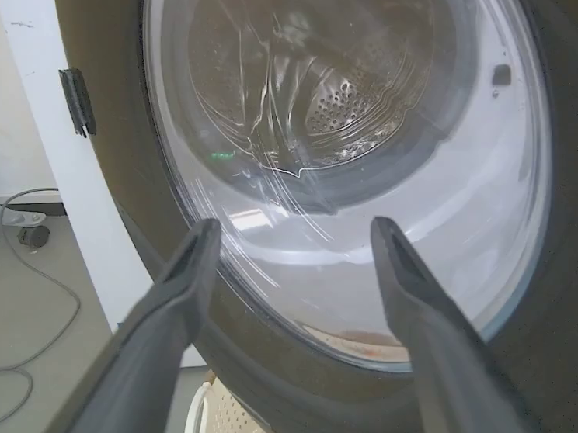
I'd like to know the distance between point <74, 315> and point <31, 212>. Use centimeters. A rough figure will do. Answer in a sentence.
In the real scene, point <74, 315> and point <31, 212> are separated by 44 cm, point to point.
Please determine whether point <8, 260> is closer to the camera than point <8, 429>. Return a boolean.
False
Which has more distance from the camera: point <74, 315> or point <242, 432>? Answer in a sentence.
Of point <242, 432> and point <74, 315>, the more distant from the viewpoint is point <74, 315>.
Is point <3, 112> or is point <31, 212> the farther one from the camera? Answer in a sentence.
Given point <3, 112> and point <31, 212>, the farther one from the lens is point <31, 212>.
